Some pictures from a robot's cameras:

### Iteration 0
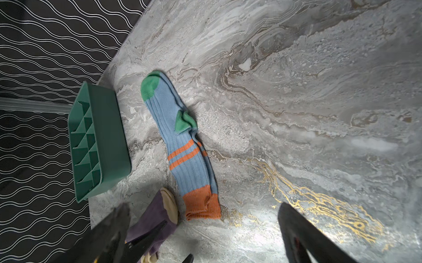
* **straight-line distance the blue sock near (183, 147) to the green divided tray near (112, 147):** 24.5 cm
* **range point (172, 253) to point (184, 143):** 23.7 cm

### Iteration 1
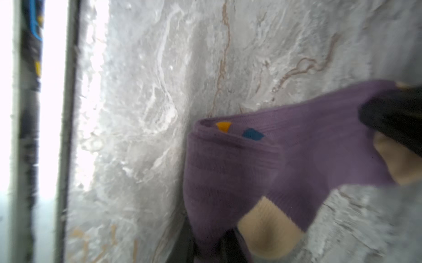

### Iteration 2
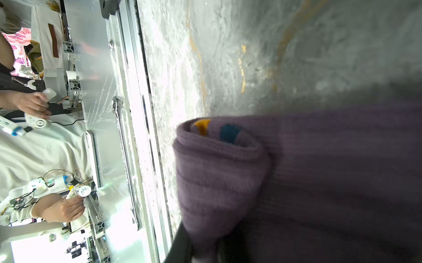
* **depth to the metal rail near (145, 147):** 17.3 cm
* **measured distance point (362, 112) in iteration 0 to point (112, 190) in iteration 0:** 64.6 cm
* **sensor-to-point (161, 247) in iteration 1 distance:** 10.6 cm
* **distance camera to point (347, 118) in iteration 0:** 17.7 cm
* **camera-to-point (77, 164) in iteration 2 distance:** 73.8 cm
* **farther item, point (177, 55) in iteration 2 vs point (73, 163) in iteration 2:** point (73, 163) in iteration 2
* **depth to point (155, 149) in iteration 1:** 9.2 cm
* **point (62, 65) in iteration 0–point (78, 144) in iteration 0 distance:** 28.3 cm
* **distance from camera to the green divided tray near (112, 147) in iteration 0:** 42.2 cm
